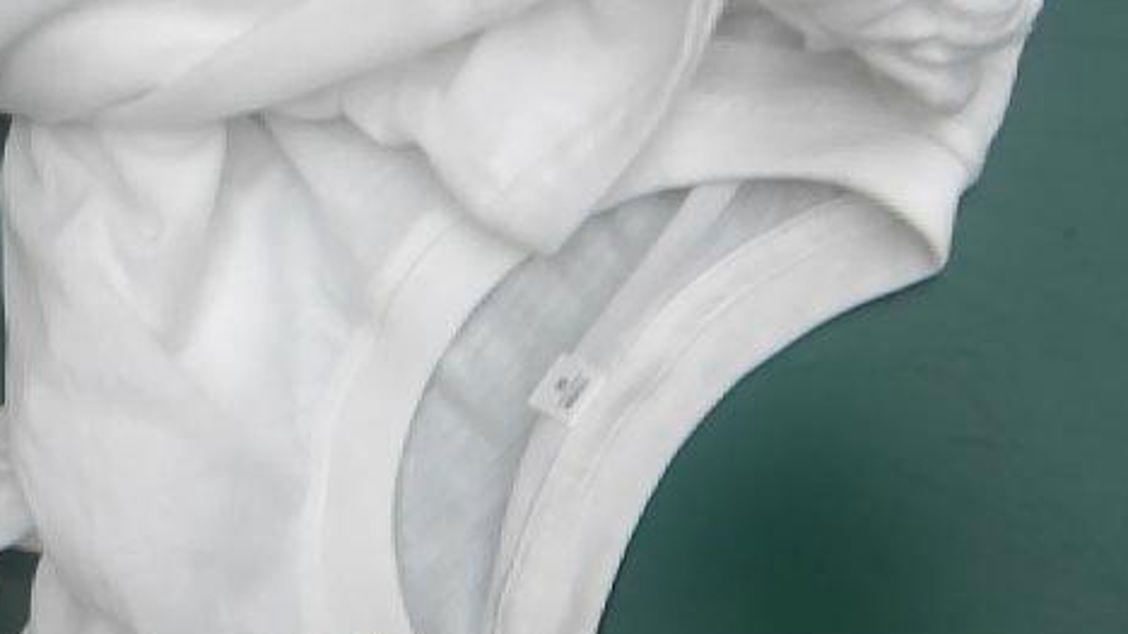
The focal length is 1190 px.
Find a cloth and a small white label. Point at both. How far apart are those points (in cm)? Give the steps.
Cloth: at (408, 222), depth ≈ 29.6 cm
Small white label: at (574, 379), depth ≈ 29.1 cm
Offset across the image ≈ 5.7 cm
Depth offset = 29.6 - 29.1 = 0.5 cm
Straight-line distance = sqrt(offset across the image^2 + depth offset^2) = sqrt(5.7^2 + 0.5^2) = 5.7 cm
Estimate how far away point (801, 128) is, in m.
0.286
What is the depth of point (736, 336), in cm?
28.9
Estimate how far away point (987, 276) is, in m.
0.286
